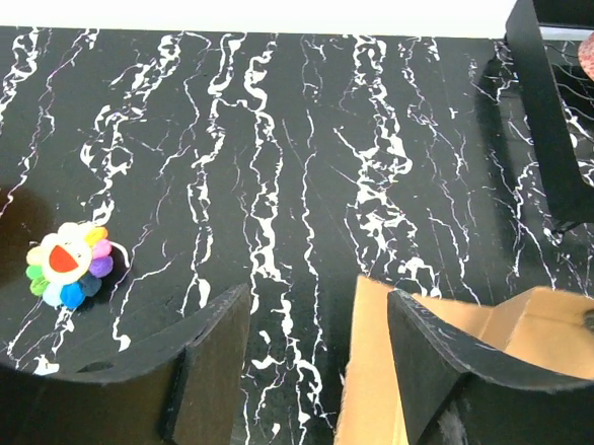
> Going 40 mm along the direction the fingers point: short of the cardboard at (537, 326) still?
yes
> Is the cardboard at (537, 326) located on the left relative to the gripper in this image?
no
